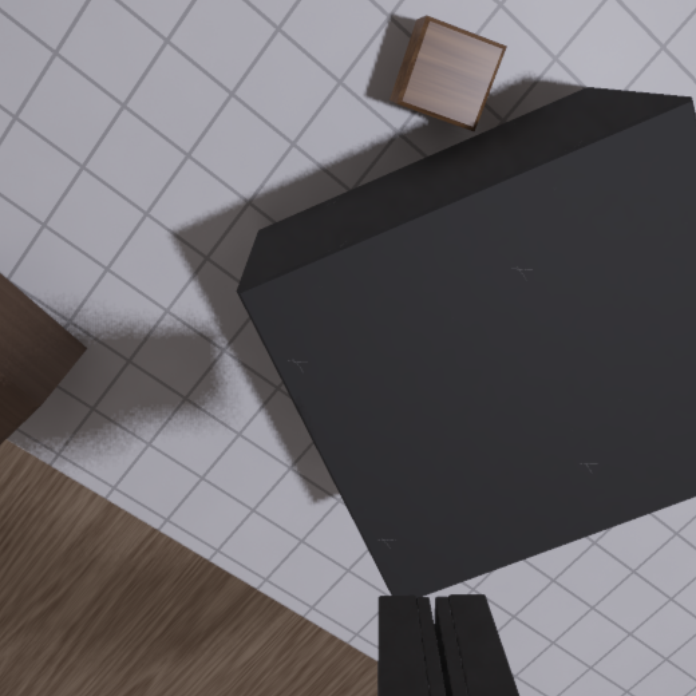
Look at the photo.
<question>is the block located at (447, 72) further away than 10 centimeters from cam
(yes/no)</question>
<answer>Yes.</answer>
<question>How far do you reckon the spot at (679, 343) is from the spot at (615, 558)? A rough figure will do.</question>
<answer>~15 centimeters.</answer>
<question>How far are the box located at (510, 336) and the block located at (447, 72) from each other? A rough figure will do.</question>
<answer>~8 centimeters.</answer>
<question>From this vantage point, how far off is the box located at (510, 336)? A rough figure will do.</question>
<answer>~20 centimeters.</answer>
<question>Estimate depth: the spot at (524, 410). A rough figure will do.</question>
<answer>~20 centimeters.</answer>
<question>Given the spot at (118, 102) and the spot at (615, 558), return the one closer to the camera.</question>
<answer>The spot at (118, 102).</answer>
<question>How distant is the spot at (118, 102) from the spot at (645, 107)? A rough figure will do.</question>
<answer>~16 centimeters.</answer>
